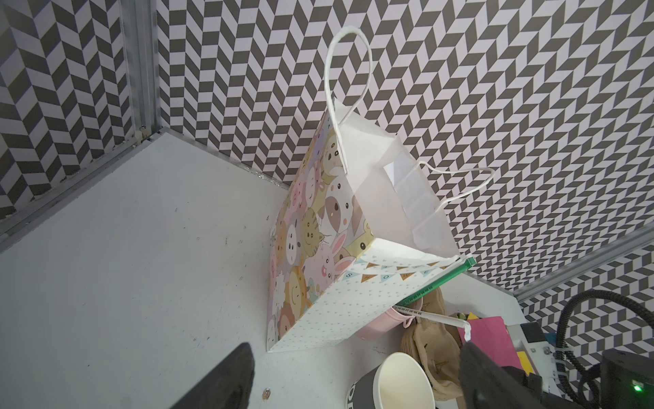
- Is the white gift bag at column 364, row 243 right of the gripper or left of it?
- right
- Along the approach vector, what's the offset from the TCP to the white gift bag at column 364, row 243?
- ~3.4 inches
